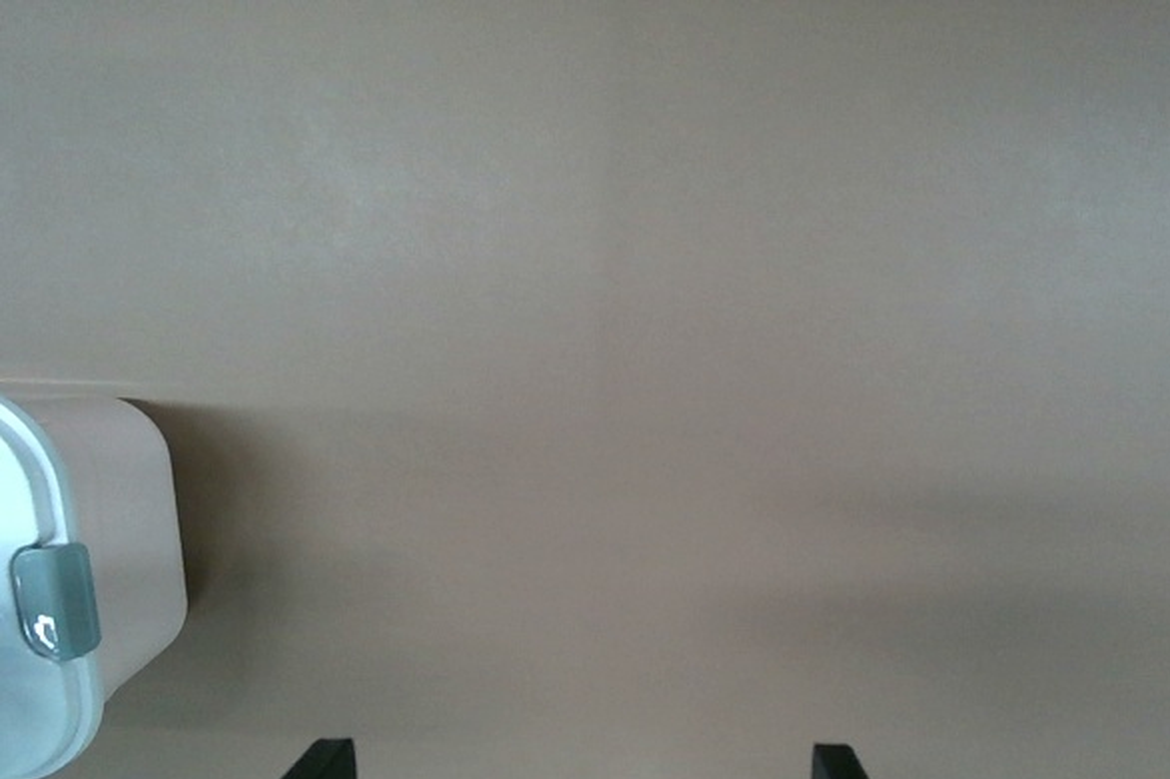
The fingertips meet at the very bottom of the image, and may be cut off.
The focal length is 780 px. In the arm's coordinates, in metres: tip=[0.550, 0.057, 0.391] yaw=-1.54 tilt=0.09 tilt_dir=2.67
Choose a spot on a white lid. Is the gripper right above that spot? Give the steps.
White lid: pixel (50, 700)
Going straight down, the gripper lands at: (646, 461)
Gap right in the image: about -0.334 m
Gap up in the image: about -0.111 m
Image right, in the arm's axes = (cos(yaw), sin(yaw)) = (cos(-1.54), sin(-1.54)) = (0.031, -1.000)
Image up, in the arm's axes = (-sin(yaw), cos(yaw)) = (1.000, 0.031)
Move = gap right * image right + gap up * image up = -0.334 * (0.031, -1.000) + (-0.111) * (1.000, 0.031) = (-0.121, 0.331) m
New position = tip + move = (0.550, 0.057) + (-0.121, 0.331) = (0.429, 0.388) m
Length of the move = sqrt((-0.121)^2 + 0.331^2) = 0.352 m
Lined up (within 0.02 m)? 0.352 >= 0.02, so no
